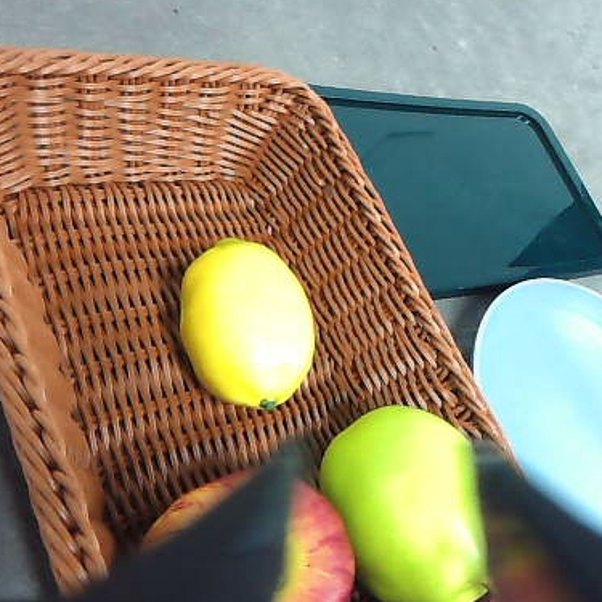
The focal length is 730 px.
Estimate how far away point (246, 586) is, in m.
0.09
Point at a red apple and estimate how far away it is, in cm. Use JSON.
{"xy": [312, 567], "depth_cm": 24.4}
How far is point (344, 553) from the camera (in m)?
0.26
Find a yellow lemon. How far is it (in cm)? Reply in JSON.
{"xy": [246, 323], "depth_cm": 29.9}
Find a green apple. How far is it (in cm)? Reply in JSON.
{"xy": [408, 509], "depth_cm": 27.5}
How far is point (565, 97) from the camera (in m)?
0.68
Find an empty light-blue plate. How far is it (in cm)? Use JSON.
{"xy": [601, 423], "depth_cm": 47.6}
